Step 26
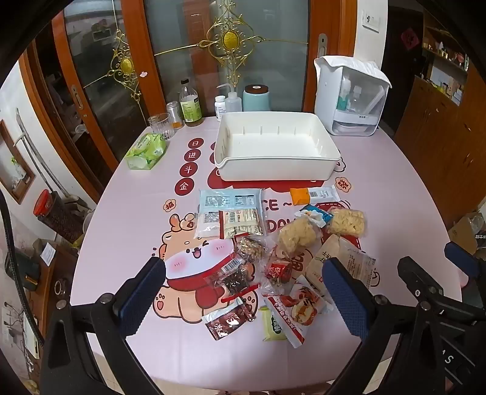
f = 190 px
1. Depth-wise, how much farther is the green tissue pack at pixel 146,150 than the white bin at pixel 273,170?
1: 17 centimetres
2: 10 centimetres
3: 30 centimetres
2
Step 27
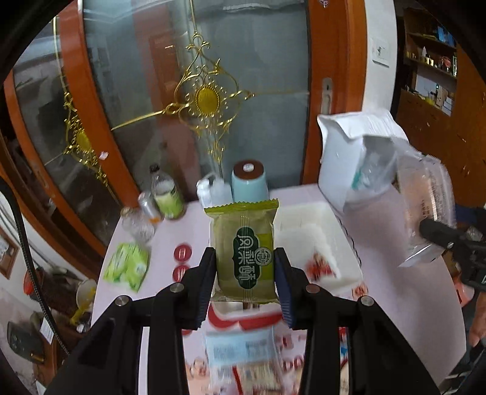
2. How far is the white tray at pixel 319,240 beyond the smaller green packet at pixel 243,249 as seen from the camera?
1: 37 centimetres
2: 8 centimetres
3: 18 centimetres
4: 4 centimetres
1
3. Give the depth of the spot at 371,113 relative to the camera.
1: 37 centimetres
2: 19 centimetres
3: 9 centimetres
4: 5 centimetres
1
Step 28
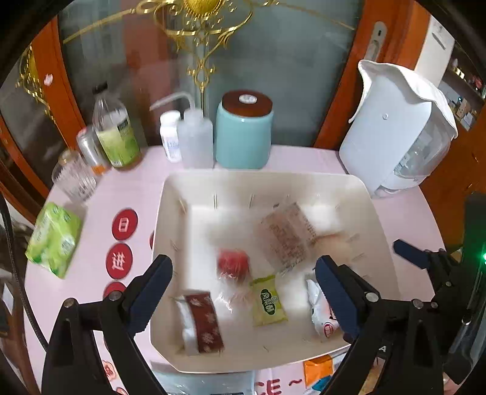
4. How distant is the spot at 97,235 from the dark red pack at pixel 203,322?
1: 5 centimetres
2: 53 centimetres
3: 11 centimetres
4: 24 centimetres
4
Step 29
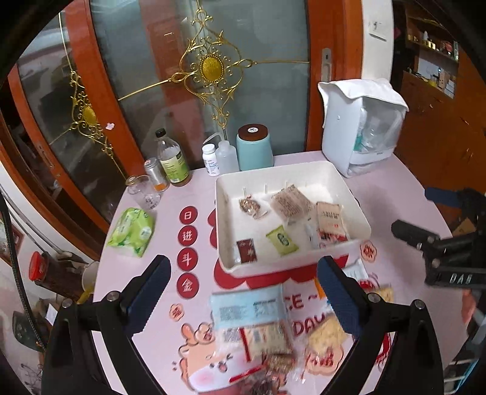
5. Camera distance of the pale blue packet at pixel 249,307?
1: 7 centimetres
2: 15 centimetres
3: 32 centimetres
3
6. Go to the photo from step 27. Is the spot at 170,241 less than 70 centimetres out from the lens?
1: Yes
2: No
1
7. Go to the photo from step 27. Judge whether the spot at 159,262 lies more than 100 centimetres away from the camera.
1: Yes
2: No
2
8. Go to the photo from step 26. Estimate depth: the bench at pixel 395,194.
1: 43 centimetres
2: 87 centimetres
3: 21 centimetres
1
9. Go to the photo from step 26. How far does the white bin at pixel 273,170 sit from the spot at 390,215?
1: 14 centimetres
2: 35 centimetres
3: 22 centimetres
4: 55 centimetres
2
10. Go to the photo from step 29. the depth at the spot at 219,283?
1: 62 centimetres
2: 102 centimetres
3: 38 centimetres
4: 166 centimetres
3
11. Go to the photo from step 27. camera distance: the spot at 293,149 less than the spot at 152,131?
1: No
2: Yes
1
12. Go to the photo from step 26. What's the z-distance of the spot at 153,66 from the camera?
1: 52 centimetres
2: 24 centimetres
1
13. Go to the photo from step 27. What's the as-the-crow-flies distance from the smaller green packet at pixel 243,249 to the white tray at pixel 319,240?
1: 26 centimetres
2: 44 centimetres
2
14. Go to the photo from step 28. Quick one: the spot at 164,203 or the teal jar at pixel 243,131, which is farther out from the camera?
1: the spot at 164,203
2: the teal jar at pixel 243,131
2
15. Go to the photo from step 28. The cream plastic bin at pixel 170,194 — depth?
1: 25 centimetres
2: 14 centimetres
1
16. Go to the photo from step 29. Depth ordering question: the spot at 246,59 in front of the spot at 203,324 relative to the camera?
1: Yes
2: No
2
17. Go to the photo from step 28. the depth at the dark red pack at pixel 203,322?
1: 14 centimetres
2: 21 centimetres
2
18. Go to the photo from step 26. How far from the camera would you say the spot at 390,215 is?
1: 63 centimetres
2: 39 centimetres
2
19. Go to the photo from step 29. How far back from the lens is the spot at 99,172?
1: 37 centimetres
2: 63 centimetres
2
